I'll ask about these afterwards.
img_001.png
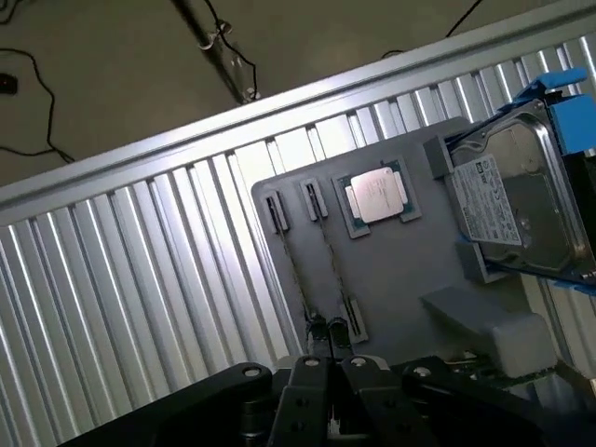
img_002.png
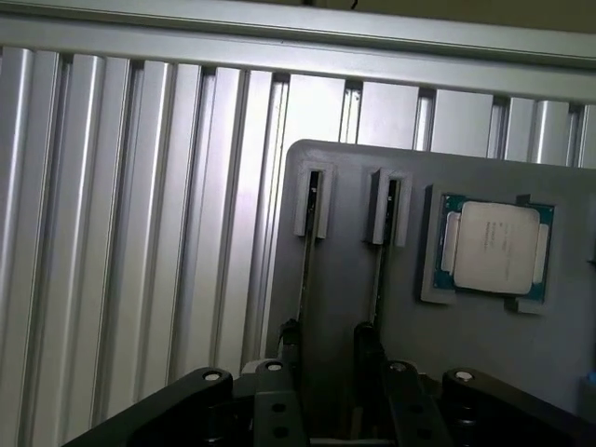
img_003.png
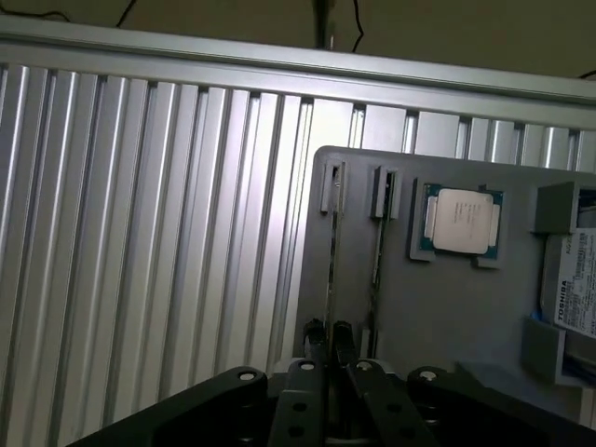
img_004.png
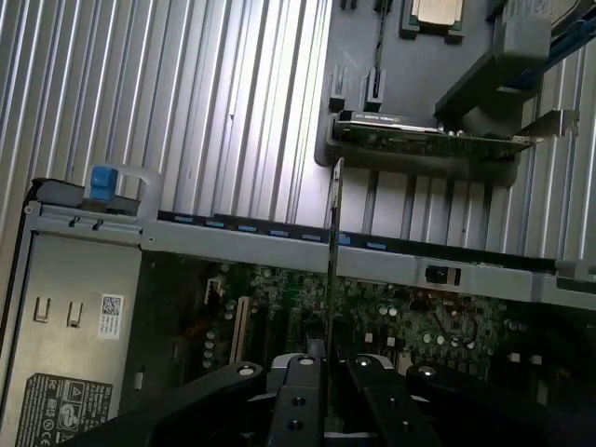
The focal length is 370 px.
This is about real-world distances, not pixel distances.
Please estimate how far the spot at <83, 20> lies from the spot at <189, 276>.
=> 31.0 cm
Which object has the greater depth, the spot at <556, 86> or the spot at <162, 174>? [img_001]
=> the spot at <162, 174>
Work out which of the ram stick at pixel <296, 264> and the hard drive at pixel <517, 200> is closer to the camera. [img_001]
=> the hard drive
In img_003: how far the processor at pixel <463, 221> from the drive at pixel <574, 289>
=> 7.4 cm
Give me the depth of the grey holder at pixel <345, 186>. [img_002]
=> 18.8 cm
